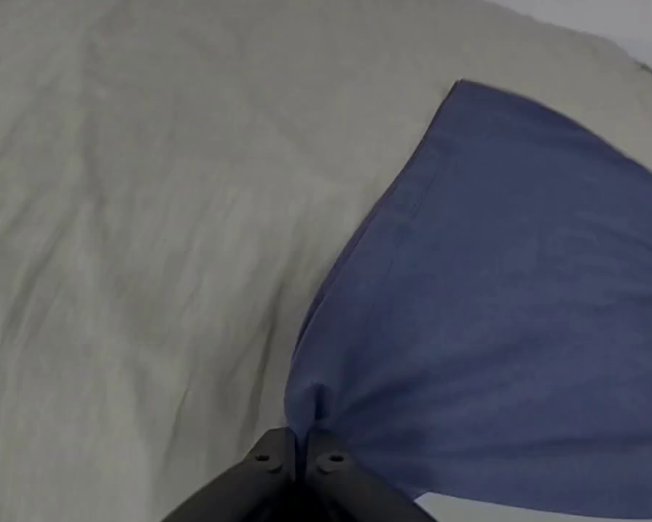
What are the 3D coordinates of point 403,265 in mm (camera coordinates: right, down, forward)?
(42, 2, 222)

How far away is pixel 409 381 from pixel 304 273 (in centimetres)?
9.3

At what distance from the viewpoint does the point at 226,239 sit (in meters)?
0.249

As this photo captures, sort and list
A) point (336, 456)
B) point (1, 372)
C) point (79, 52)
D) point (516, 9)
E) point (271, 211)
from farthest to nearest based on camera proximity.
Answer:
1. point (516, 9)
2. point (79, 52)
3. point (271, 211)
4. point (1, 372)
5. point (336, 456)

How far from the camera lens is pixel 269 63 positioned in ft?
1.267

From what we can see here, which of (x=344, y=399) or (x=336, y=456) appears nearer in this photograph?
(x=336, y=456)

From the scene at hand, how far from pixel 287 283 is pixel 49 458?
0.524 ft

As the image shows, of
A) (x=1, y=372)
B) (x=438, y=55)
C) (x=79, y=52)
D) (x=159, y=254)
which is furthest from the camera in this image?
(x=438, y=55)

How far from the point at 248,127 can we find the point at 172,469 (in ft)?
0.834

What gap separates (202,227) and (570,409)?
0.239m

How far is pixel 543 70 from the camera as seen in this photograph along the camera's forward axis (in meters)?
0.535

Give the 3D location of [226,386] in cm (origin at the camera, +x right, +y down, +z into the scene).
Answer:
(-4.9, 6.2, 19.5)

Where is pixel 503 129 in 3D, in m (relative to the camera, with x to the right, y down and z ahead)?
(0.160, -0.117, 0.338)

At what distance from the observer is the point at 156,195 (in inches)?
10.24

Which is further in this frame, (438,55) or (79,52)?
(438,55)

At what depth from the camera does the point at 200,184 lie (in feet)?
0.893

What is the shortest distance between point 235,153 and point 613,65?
877 mm

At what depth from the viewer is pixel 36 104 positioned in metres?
0.301

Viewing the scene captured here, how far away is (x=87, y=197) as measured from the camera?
248mm

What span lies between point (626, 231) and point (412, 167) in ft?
0.603

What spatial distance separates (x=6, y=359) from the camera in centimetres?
17.5

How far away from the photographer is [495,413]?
0.594ft

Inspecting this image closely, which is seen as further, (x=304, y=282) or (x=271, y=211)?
(x=271, y=211)
